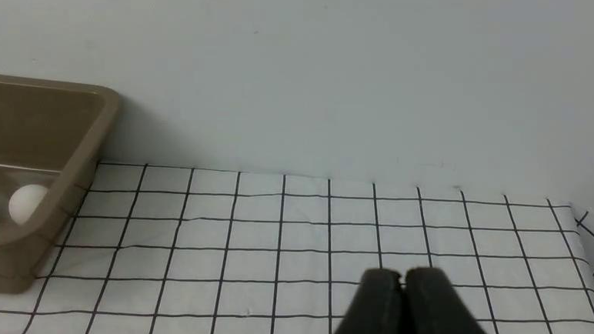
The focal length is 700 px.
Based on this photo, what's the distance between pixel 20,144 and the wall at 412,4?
~41.7 cm
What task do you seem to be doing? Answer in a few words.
Possibly moving items into or out of a container
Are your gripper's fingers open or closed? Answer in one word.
Closed
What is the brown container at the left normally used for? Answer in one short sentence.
It is used for holding or storing things.
